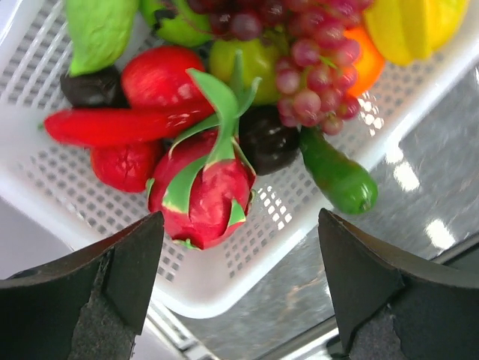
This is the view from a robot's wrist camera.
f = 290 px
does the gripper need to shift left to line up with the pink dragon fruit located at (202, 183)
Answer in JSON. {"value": true}
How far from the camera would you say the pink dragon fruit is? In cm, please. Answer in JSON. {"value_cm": 23}
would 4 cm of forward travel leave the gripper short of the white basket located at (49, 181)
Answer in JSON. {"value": true}
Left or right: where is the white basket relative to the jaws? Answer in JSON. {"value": "left"}
